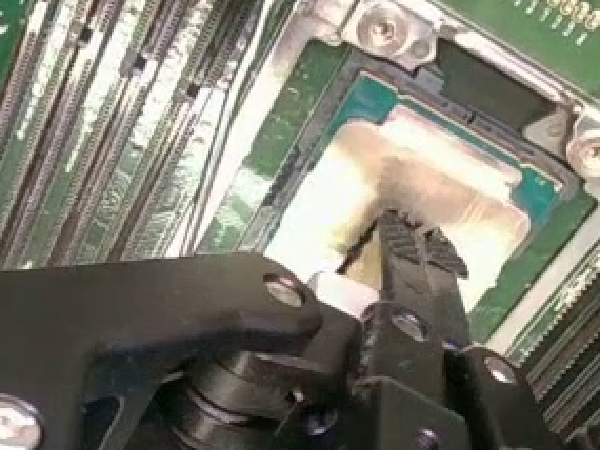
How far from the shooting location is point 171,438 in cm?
10.6

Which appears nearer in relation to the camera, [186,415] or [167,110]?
[186,415]

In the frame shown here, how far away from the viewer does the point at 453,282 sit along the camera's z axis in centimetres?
14.5

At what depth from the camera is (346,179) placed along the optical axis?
158 millimetres

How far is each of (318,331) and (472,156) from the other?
2.21 inches

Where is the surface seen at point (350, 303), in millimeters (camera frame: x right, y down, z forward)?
(8, 13, 131)

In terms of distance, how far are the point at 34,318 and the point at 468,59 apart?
96mm

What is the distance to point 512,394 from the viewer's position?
0.114 metres

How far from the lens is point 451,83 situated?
6.06 inches

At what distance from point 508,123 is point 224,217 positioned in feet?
0.190

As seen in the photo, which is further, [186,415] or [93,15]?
[93,15]

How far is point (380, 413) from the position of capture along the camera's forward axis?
0.296ft

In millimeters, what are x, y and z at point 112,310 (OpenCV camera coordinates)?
(-20, 9, 91)

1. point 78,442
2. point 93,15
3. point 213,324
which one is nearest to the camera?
point 78,442

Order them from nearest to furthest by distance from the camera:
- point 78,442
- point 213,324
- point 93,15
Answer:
point 78,442 < point 213,324 < point 93,15

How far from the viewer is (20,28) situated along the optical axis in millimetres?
149

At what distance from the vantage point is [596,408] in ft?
0.620

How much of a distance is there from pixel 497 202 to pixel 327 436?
0.245 feet

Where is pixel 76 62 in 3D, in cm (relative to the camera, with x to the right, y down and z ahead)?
(-4.0, -2.9, 15.6)

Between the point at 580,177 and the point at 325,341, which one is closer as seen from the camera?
the point at 325,341

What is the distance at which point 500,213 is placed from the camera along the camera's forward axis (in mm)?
158

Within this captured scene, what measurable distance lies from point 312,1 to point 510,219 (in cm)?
5.4

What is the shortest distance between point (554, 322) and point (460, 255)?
1.29 inches
